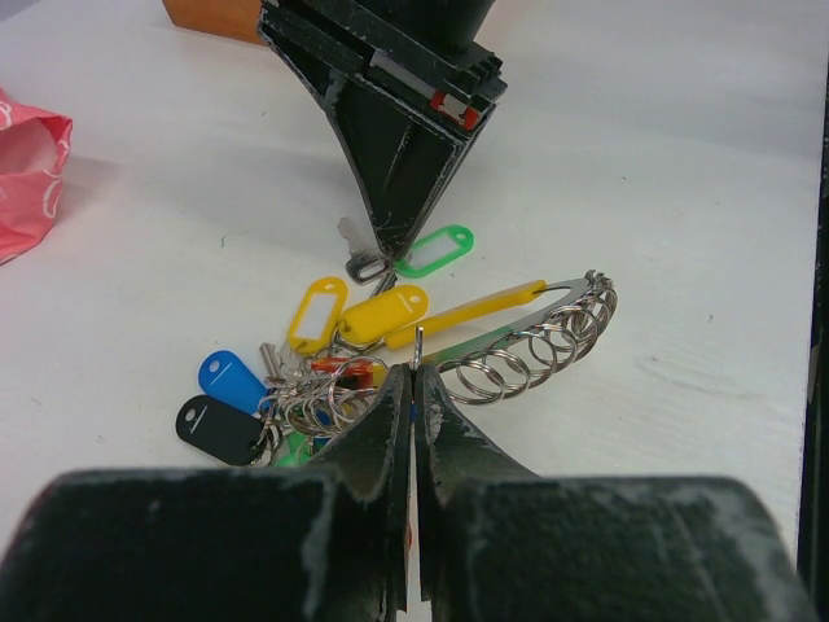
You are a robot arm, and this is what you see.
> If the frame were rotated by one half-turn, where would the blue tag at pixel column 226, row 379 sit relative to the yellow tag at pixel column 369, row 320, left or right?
right
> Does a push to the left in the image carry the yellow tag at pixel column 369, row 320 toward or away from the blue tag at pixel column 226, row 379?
toward
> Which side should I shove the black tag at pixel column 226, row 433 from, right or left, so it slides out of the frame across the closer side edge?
right
